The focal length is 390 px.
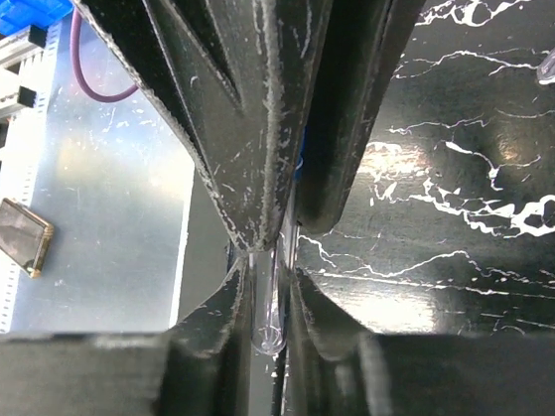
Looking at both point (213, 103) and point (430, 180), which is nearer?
point (213, 103)

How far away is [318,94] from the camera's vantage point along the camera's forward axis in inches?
3.35

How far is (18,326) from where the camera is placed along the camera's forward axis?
0.544m

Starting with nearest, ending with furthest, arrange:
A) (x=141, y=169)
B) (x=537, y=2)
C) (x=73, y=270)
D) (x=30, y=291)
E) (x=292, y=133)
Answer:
(x=292, y=133)
(x=537, y=2)
(x=141, y=169)
(x=73, y=270)
(x=30, y=291)

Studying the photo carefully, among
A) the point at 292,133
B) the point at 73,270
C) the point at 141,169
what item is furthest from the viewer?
the point at 73,270

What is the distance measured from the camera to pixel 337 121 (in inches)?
3.29

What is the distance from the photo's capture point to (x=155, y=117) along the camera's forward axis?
0.461 m

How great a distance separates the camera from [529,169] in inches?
9.97

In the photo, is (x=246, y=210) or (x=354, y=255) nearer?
(x=246, y=210)

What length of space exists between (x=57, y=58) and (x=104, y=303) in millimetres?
420

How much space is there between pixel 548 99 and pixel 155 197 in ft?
1.207

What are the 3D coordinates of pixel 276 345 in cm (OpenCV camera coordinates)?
(0.0, 4.5, 12.6)

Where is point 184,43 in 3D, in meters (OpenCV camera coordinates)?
(-0.017, -0.029, 0.069)

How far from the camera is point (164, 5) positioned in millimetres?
67

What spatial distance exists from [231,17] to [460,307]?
10.15 inches

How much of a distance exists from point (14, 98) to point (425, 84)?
64.3cm

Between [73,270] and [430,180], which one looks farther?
[73,270]

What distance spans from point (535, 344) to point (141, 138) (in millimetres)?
482

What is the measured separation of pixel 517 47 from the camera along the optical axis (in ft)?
0.886

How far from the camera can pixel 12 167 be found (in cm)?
63.8

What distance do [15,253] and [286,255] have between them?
0.601 metres

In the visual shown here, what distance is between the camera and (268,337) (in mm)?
122

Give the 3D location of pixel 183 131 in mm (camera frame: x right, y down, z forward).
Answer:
(-21, -17, 86)
